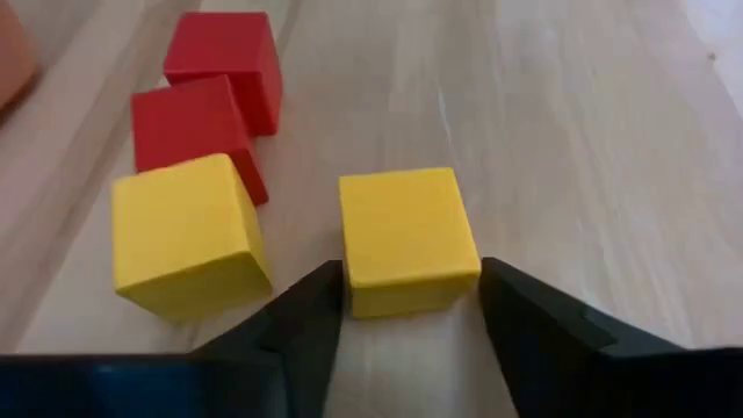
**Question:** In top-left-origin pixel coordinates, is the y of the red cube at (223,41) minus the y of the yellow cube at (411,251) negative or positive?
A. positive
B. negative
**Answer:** B.

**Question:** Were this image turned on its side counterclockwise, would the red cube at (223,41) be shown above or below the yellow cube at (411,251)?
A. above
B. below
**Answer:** B.

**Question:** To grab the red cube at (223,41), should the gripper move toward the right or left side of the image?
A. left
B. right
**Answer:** A.

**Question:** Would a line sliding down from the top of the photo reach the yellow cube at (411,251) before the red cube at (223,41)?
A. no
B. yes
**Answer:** A.

